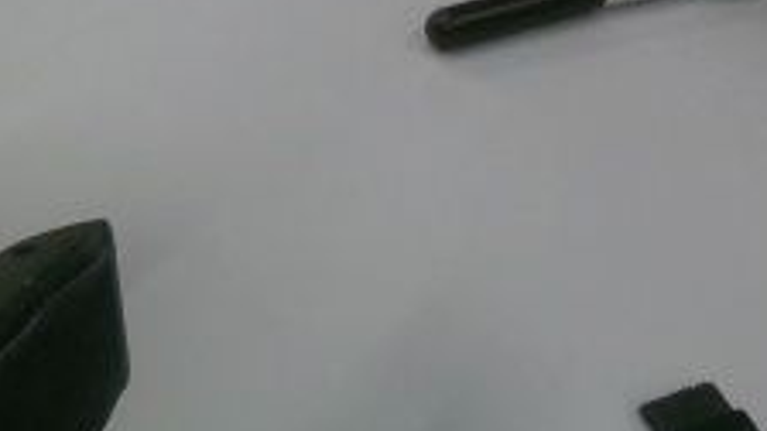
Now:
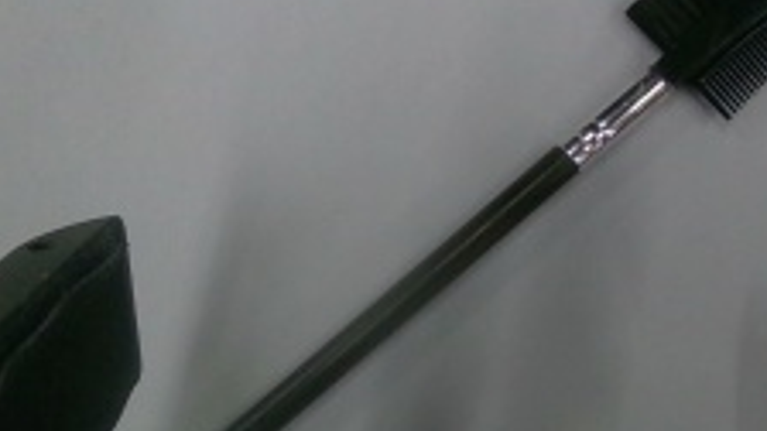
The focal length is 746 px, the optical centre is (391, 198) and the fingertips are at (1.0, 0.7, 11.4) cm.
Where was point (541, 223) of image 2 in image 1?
out of view
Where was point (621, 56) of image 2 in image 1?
out of view
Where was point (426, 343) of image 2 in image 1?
out of view
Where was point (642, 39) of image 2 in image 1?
[645, 426]
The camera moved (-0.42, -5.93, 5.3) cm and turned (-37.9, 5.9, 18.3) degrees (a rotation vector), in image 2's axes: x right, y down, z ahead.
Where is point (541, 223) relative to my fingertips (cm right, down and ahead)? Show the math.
Same point in image 1: out of view, so can't triangulate
Depth by eye: about 12.6 cm
Right of the camera = (x - centre x) * depth / focal length = (541 - 391) * 12.6 / 746 = 2.5 cm
Down from the camera = (y - centre y) * depth / focal length = (223 - 198) * 12.6 / 746 = 0.4 cm
Offset = (right, down, depth) - fingertips = (2.5, 0.4, 12.6) - (1.0, 0.7, 11.4) = (1.5, -0.3, 1.2) cm
Would the fingertips close on that exact spot? maybe
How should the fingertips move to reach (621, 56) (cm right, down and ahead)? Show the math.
Same point in image 1: out of view, so can't triangulate
Depth by eye: about 12.9 cm
Right of the camera = (x - centre x) * depth / focal length = (621 - 391) * 12.9 / 746 = 4.0 cm
Down from the camera = (y - centre y) * depth / focal length = (56 - 198) * 12.9 / 746 = -2.5 cm
Offset = (right, down, depth) - fingertips = (4.0, -2.5, 12.9) - (1.0, 0.7, 11.4) = (3.0, -3.2, 1.5) cm
Would the fingertips close on that exact spot? no
